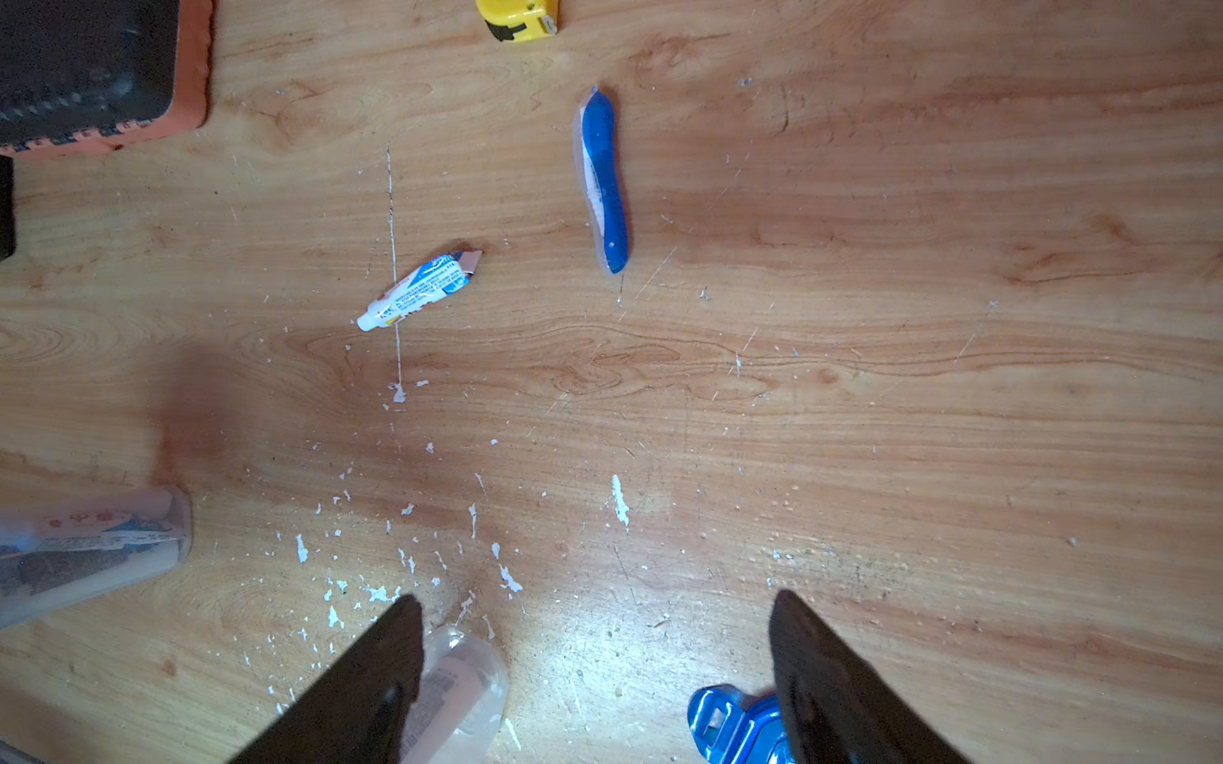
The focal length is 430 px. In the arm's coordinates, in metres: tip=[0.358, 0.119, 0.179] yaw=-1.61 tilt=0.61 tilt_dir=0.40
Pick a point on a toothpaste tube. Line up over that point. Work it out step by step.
Toothpaste tube: at (421, 291)
Where the gripper would land: (679, 488)
Error right in the picture ~ -0.171 m
Error up in the picture ~ 0.115 m
Picture right, in the arm's axes = (cos(yaw), sin(yaw)) = (cos(-1.61), sin(-1.61)) = (-0.039, -0.999)
Picture up, in the arm's axes = (-sin(yaw), cos(yaw)) = (0.999, -0.039)
Move = error right * picture right + error up * picture up = -0.171 * (-0.039, -0.999) + 0.115 * (0.999, -0.039) = (0.122, 0.166) m
New position = tip + move = (0.358, 0.119) + (0.122, 0.166) = (0.480, 0.285) m
Length of the move = sqrt(0.122**2 + 0.166**2) = 0.206 m
Lined up before the move (within 0.02 m)? 0.206 >= 0.02, so no
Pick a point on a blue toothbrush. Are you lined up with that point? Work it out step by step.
Blue toothbrush: at (602, 179)
Where the gripper would land: (679, 488)
Error right in the picture ~ -0.045 m
Error up in the picture ~ 0.173 m
Picture right, in the arm's axes = (cos(yaw), sin(yaw)) = (cos(-1.61), sin(-1.61)) = (-0.039, -0.999)
Picture up, in the arm's axes = (-sin(yaw), cos(yaw)) = (0.999, -0.039)
Move = error right * picture right + error up * picture up = -0.045 * (-0.039, -0.999) + 0.173 * (0.999, -0.039) = (0.175, 0.038) m
New position = tip + move = (0.358, 0.119) + (0.175, 0.038) = (0.533, 0.157) m
Length of the move = sqrt(0.175**2 + 0.038**2) = 0.179 m
Lined up (within 0.02 m)? 0.179 >= 0.02, so no
